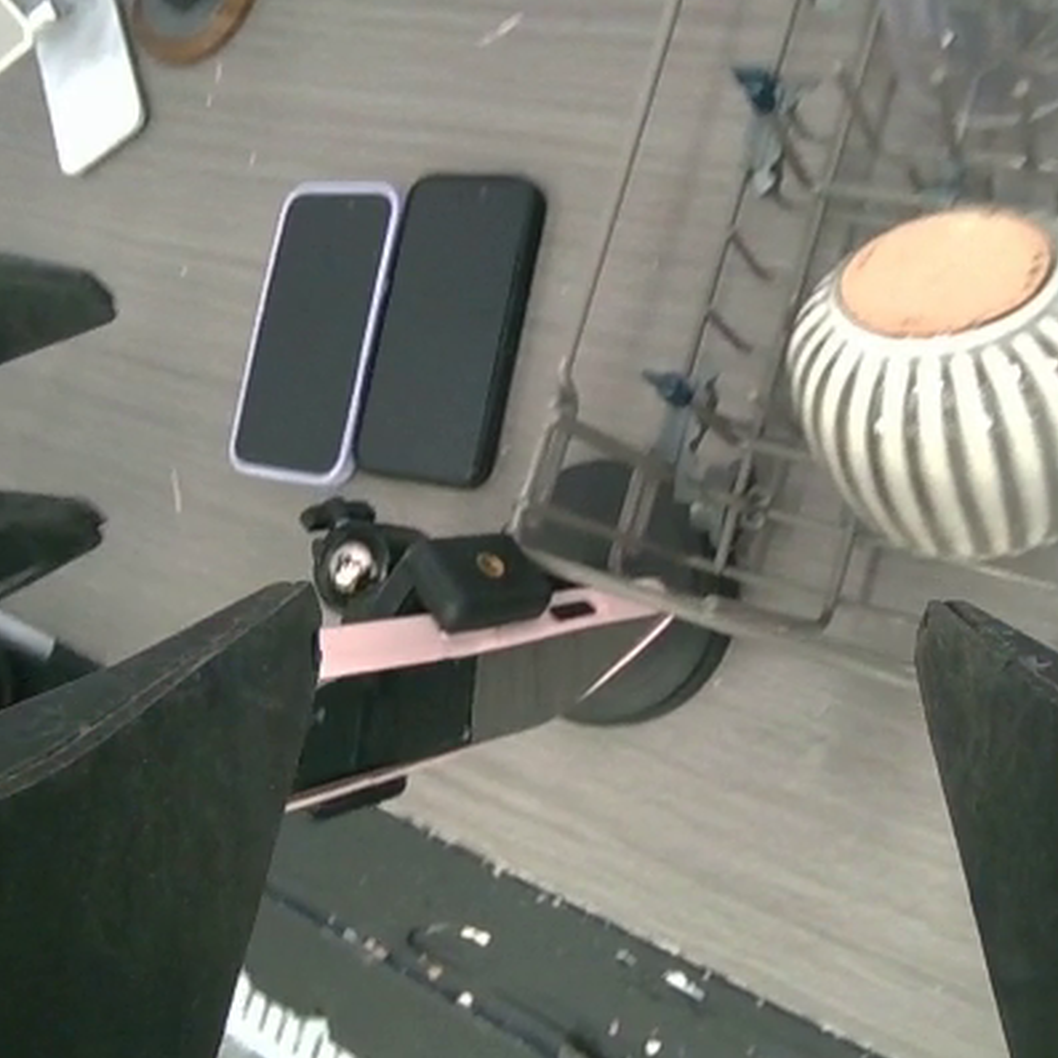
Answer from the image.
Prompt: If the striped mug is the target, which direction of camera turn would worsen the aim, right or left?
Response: left

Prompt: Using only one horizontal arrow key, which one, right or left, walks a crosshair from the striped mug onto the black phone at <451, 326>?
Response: left

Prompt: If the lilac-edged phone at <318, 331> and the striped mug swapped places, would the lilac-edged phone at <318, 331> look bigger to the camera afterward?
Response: yes

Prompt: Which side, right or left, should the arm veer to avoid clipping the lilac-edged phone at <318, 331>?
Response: right

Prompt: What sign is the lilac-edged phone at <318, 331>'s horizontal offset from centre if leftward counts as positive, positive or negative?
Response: positive

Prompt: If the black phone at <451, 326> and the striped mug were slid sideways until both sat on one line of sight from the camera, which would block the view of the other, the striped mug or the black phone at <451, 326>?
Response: the striped mug

